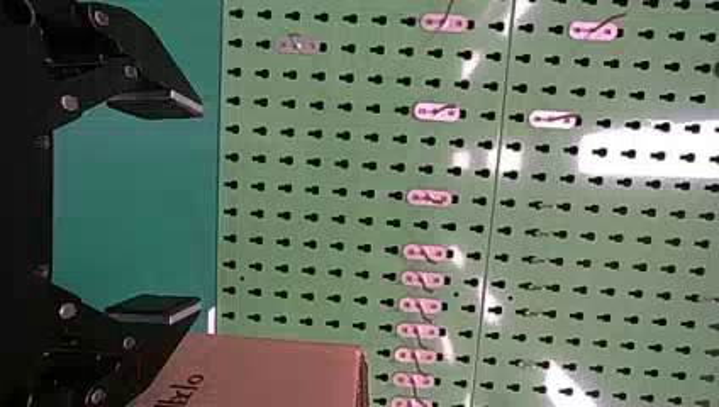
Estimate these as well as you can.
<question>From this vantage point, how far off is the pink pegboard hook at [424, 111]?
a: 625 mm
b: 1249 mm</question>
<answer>a</answer>
